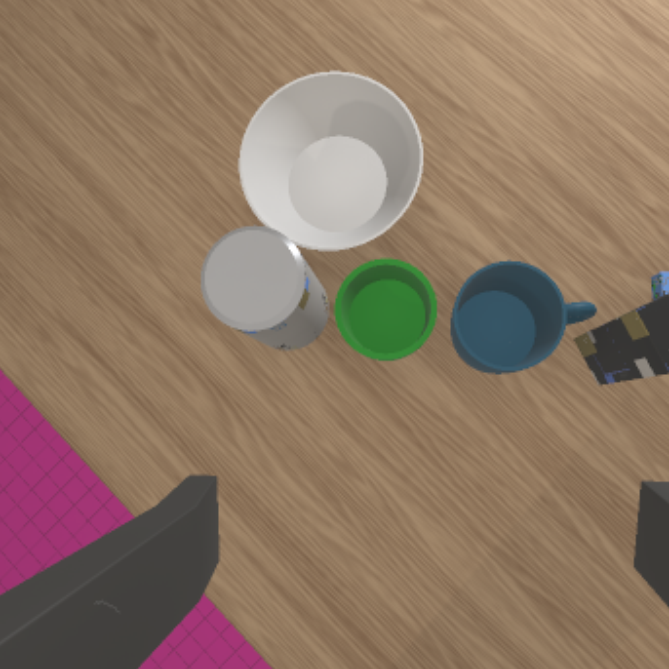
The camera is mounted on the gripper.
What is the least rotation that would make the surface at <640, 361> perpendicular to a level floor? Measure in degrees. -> About 0°
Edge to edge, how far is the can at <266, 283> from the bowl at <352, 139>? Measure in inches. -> About 0.3 inches
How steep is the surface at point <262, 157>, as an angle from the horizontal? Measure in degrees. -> About 61°
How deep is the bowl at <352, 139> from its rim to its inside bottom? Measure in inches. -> About 1.8 inches
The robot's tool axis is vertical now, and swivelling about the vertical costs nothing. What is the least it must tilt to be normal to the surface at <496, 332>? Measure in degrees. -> About 0°
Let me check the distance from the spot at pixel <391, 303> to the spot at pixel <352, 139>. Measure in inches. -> About 5.4 inches
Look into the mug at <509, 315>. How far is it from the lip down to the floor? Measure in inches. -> About 2.9 inches
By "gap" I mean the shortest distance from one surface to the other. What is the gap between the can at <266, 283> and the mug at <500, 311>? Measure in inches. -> About 3.7 inches
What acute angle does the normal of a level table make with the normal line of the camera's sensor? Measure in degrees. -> About 10°
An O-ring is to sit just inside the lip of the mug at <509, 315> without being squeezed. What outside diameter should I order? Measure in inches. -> About 2.7 inches
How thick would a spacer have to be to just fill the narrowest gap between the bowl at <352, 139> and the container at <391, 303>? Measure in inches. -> About 0.5 inches
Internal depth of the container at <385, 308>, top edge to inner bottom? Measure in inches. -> About 1.4 inches
